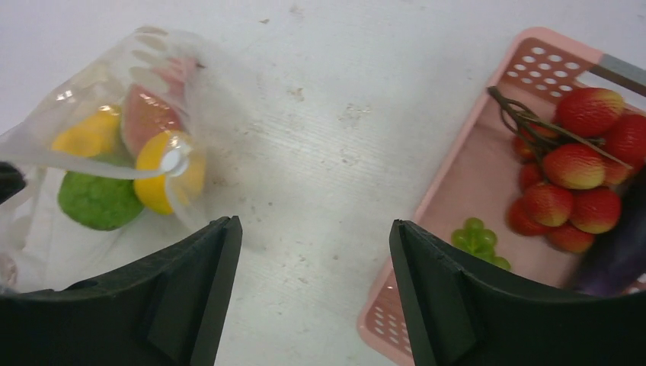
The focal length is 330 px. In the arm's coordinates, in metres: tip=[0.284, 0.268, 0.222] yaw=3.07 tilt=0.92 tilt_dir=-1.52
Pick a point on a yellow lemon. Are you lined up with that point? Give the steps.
Yellow lemon: at (182, 188)
Going straight down, the gripper lands at: (348, 207)
Error right in the image ≈ -0.100 m
Error up in the image ≈ 0.017 m
Image right, in the arm's axes = (cos(yaw), sin(yaw)) = (cos(3.07), sin(3.07)) = (-0.997, 0.072)
Image up, in the arm's axes = (-sin(yaw), cos(yaw)) = (-0.072, -0.997)
Move = error right × image right + error up × image up = -0.100 × (-0.997, 0.072) + 0.017 × (-0.072, -0.997) = (0.098, -0.024) m
New position = tip + move = (0.284, 0.268) + (0.098, -0.024) = (0.382, 0.244) m
Distance to move = √(0.098² + (-0.024)²) = 0.101 m
Lined up (within 0.02 m)? 0.101 ≥ 0.02, so no
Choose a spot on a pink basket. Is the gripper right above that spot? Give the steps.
Pink basket: at (544, 64)
Going straight down, the gripper lands at: (348, 207)
Error right in the image ≈ 0.177 m
Error up in the image ≈ 0.129 m
Image right, in the arm's axes = (cos(yaw), sin(yaw)) = (cos(3.07), sin(3.07)) = (-0.997, 0.072)
Image up, in the arm's axes = (-sin(yaw), cos(yaw)) = (-0.072, -0.997)
Move = error right × image right + error up × image up = 0.177 × (-0.997, 0.072) + 0.129 × (-0.072, -0.997) = (-0.186, -0.116) m
New position = tip + move = (0.284, 0.268) + (-0.186, -0.116) = (0.098, 0.152) m
Distance to move = √((-0.186)² + (-0.116)²) = 0.219 m
Lined up (within 0.02 m)? 0.219 ≥ 0.02, so no
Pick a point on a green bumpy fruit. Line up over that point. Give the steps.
Green bumpy fruit: at (100, 202)
Going straight down, the gripper lands at: (348, 207)
Error right in the image ≈ -0.221 m
Error up in the image ≈ 0.005 m
Image right, in the arm's axes = (cos(yaw), sin(yaw)) = (cos(3.07), sin(3.07)) = (-0.997, 0.072)
Image up, in the arm's axes = (-sin(yaw), cos(yaw)) = (-0.072, -0.997)
Move = error right × image right + error up × image up = -0.221 × (-0.997, 0.072) + 0.005 × (-0.072, -0.997) = (0.220, -0.021) m
New position = tip + move = (0.284, 0.268) + (0.220, -0.021) = (0.504, 0.247) m
Distance to move = √(0.220² + (-0.021)²) = 0.221 m
Already lined up (within 0.02 m)? 0.221 ≥ 0.02, so no
